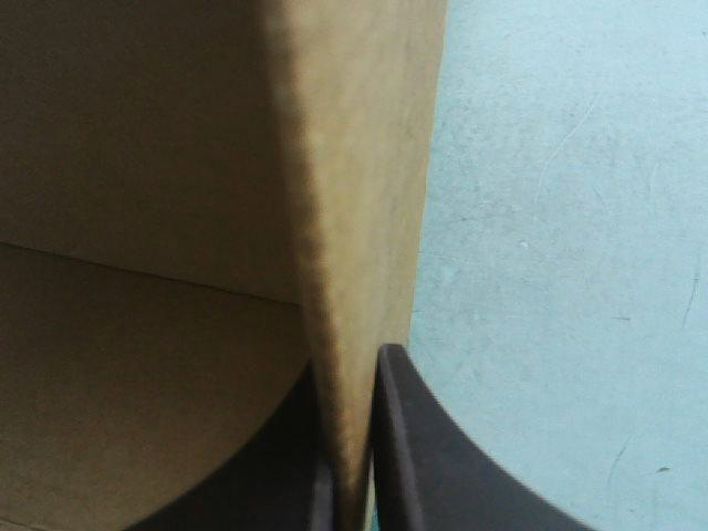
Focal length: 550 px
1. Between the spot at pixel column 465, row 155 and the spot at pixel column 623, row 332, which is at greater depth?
The spot at pixel column 465, row 155, by depth.
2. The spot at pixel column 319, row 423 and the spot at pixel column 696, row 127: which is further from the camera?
The spot at pixel column 696, row 127 is deeper.
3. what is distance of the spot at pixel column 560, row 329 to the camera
Approximately 21.5 centimeters.
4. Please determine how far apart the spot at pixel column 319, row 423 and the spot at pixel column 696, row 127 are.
Around 27.7 centimeters.
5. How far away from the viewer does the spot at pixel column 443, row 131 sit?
Depth: 28.5 centimeters.
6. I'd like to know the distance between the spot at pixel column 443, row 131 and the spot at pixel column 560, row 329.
Around 12.0 centimeters.
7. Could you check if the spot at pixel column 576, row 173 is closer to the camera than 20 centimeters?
no
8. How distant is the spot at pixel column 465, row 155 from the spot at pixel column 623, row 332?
roughly 11.1 centimeters
